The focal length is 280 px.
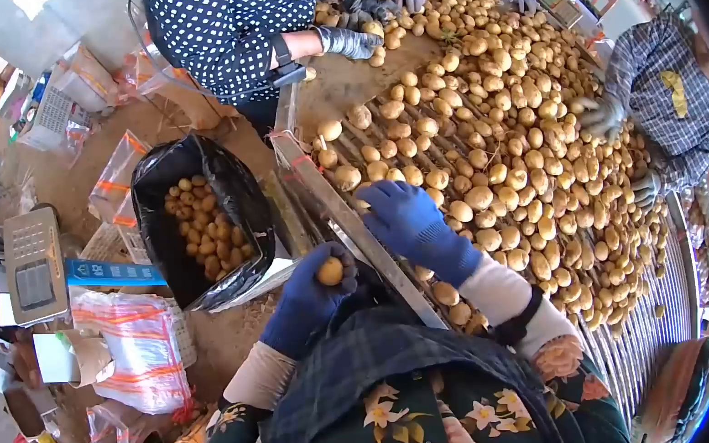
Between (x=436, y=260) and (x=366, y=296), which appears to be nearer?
(x=436, y=260)

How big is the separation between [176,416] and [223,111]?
150.9 cm

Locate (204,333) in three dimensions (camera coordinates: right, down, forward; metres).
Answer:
(-0.718, 0.554, 1.146)

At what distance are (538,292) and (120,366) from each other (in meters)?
1.222

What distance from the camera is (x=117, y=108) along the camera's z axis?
1.275 meters

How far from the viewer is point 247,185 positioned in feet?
2.098

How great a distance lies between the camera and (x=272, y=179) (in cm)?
89.5

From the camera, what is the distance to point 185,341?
3.654ft

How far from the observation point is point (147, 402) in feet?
2.158

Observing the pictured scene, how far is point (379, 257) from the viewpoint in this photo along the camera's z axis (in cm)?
43.1

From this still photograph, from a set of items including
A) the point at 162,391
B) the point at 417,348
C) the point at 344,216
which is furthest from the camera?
the point at 162,391

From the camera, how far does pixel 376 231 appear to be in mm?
377

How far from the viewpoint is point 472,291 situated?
12.06 inches

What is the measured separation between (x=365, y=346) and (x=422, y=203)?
0.182 meters

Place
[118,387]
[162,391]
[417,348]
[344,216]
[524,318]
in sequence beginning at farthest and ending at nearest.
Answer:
1. [162,391]
2. [118,387]
3. [344,216]
4. [524,318]
5. [417,348]

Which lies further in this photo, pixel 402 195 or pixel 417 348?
pixel 402 195

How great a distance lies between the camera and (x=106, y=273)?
49.8 centimetres

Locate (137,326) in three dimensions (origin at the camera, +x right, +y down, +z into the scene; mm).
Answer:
(-796, 404, 760)

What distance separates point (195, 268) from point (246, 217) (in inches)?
12.79

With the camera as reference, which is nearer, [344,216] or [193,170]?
[344,216]

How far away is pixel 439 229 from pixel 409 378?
18.0 centimetres

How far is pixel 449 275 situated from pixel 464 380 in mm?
141

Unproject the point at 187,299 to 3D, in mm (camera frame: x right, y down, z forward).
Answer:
(-487, 234, 697)
